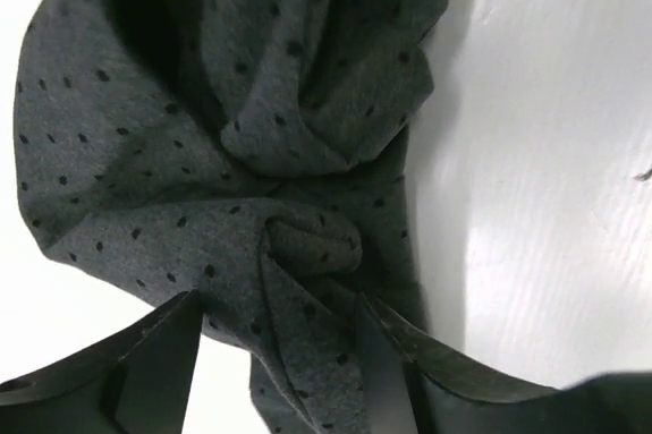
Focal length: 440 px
the dotted cloth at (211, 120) horizontal side vs hand:
Left.
fingertips to the dotted cloth along approach axis:
6cm.
